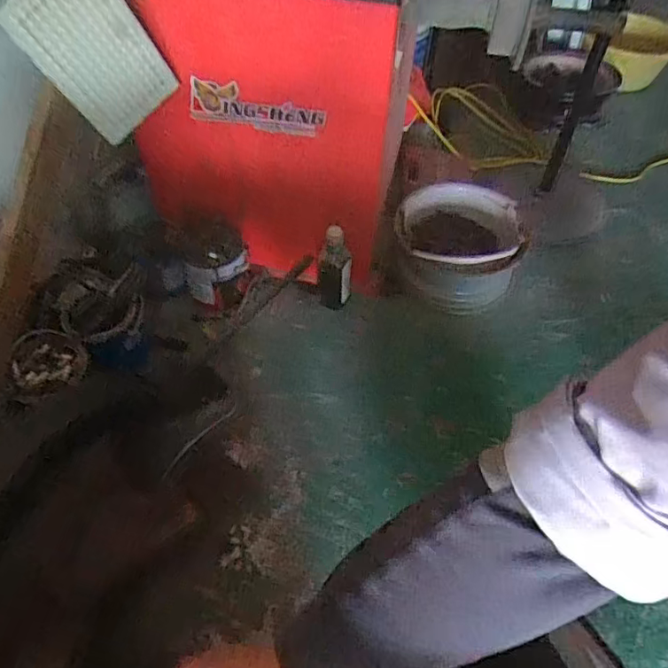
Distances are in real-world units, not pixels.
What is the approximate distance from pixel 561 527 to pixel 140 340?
1079 millimetres

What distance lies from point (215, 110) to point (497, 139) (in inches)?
46.45

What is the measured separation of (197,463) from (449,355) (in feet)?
2.101

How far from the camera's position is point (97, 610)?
848mm

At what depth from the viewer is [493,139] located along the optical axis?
1896 mm

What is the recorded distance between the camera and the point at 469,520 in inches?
11.49

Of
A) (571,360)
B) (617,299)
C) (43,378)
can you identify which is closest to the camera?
(43,378)

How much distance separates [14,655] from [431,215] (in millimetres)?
1292

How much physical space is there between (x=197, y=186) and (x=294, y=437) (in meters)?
0.741

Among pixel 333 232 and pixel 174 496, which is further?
pixel 333 232

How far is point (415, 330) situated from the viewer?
131.9 centimetres

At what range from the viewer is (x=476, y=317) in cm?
135.1

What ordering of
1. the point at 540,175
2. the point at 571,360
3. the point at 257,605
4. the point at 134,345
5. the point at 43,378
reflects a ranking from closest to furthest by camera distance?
the point at 257,605 < the point at 43,378 < the point at 134,345 < the point at 571,360 < the point at 540,175

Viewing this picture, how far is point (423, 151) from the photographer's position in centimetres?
172.5

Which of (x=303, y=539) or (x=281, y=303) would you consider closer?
(x=303, y=539)

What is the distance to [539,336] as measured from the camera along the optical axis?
51.74 inches

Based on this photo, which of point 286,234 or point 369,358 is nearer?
point 369,358

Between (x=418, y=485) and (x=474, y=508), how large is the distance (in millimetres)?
825

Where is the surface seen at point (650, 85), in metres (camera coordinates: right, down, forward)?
(1.181, -0.926, 1.920)

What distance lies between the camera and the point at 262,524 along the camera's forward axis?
3.350 feet

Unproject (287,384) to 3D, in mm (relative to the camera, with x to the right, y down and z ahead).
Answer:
(-113, 124, 1253)

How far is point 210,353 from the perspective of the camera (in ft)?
4.118

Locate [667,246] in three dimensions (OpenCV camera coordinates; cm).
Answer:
(97.4, -25.5, 150.4)
